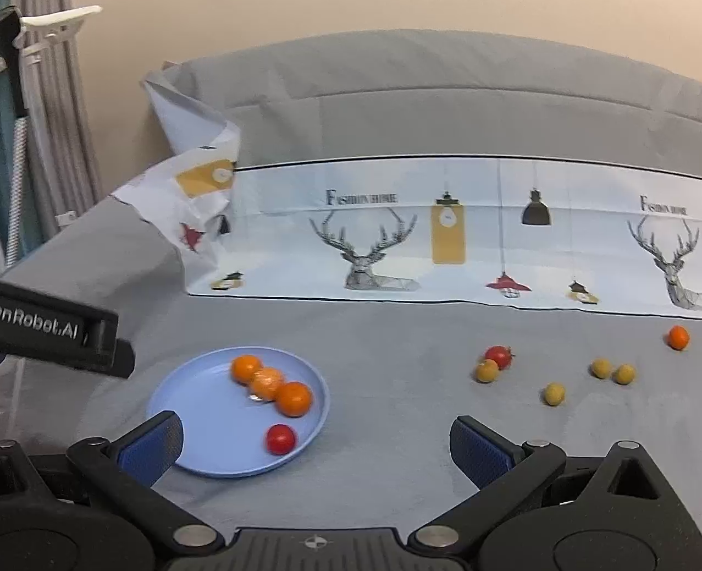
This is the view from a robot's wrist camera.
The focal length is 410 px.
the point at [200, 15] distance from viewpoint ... 79 centimeters
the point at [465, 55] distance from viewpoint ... 65 centimeters
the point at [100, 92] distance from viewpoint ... 90 centimeters
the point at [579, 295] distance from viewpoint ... 62 centimeters
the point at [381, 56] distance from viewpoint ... 67 centimeters
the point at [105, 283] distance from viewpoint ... 47 centimeters
